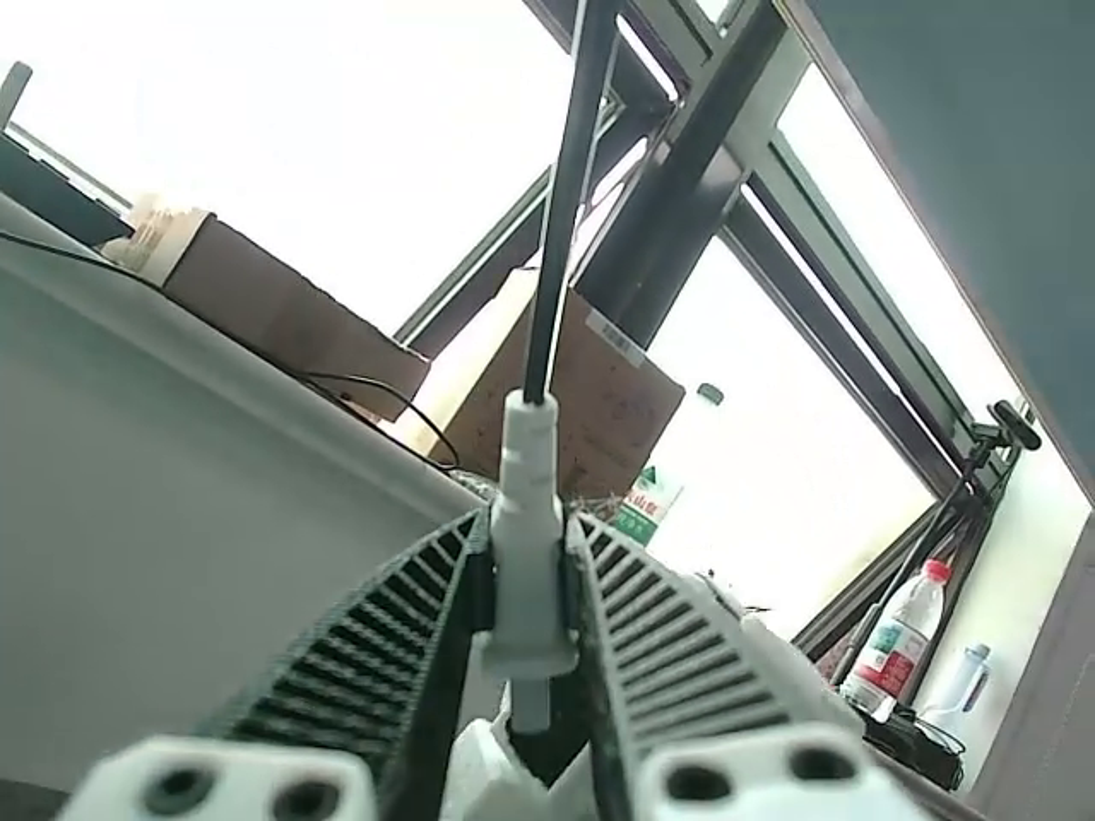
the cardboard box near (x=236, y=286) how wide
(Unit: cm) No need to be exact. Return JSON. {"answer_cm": 5}
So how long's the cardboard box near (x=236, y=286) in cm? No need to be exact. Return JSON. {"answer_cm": 14}
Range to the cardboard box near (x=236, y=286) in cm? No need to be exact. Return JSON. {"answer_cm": 42}
